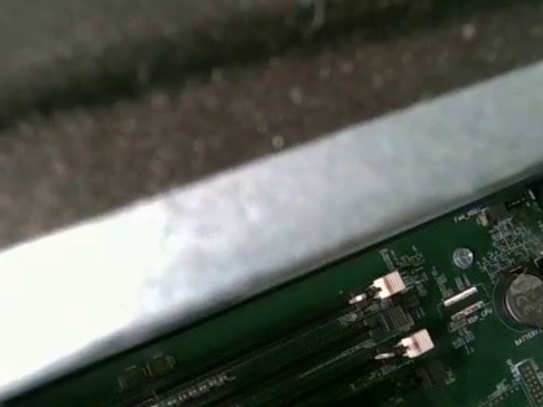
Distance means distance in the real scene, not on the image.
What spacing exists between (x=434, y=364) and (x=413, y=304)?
22 millimetres

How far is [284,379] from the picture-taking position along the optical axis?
6.38 inches

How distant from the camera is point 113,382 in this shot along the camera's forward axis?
0.155 m

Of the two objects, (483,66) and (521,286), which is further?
(521,286)

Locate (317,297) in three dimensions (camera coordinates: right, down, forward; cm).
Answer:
(1.6, 3.2, 17.4)

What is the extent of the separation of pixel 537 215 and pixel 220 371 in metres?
0.139

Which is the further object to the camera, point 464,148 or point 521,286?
point 521,286

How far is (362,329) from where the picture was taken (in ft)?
0.559

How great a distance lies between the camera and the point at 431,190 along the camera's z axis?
0.086ft

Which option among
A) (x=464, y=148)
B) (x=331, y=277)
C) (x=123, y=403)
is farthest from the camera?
(x=331, y=277)

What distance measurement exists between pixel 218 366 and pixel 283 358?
0.069 feet

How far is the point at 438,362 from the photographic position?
6.90 inches

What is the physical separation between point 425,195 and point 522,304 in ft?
0.594

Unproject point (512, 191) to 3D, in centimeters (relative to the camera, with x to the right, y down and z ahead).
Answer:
(9.7, -0.5, 20.2)

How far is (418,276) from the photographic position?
7.28 inches

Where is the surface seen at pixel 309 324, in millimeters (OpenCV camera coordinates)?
(13, 40, 169)

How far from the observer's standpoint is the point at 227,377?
0.160m

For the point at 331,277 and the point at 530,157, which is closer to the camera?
the point at 530,157

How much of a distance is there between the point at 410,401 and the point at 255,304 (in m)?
0.062

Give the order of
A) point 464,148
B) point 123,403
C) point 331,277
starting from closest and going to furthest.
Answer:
point 464,148 < point 123,403 < point 331,277

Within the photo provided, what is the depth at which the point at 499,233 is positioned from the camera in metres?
0.197

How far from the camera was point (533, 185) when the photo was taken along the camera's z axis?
20.5 centimetres

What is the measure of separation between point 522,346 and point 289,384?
0.296 ft
